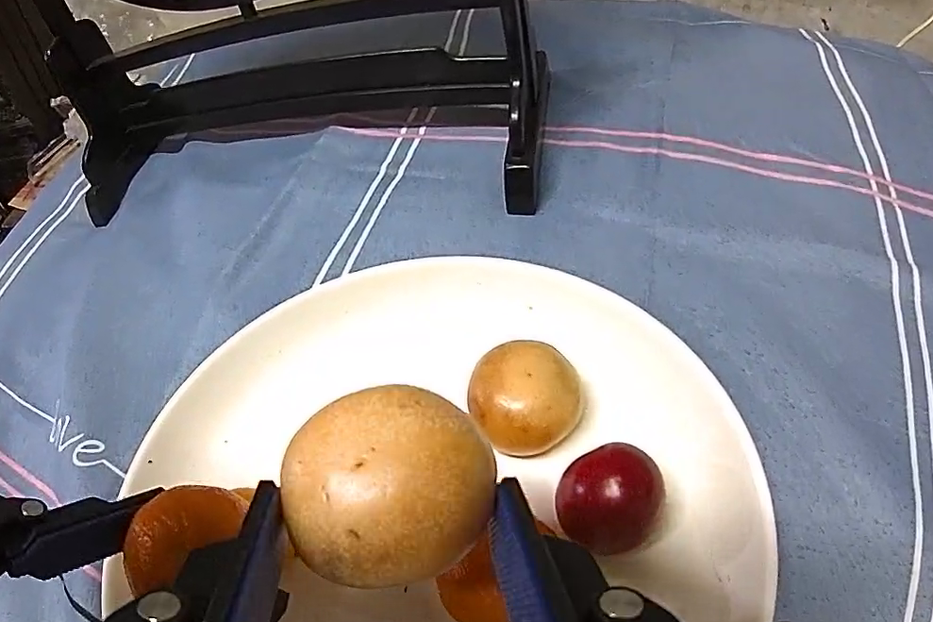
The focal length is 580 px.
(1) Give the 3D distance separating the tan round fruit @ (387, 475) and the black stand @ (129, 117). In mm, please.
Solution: They're about 450 millimetres apart.
